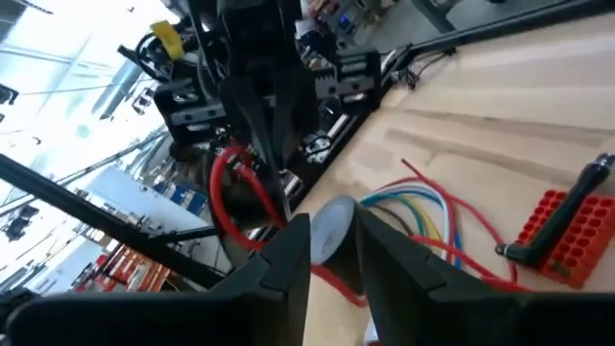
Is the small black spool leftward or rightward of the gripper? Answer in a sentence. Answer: Compared with the jaws, the small black spool is off to the right.
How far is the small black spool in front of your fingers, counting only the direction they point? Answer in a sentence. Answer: Along where the gripper points, the separation between its tips and the small black spool is 236 mm.
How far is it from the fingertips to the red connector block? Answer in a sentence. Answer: The gap from the gripper tips to the red connector block is around 195 mm.
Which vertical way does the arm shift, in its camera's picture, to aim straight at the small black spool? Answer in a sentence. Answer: From the wrist cam's viewpoint, getting the tool on the small black spool means going down.
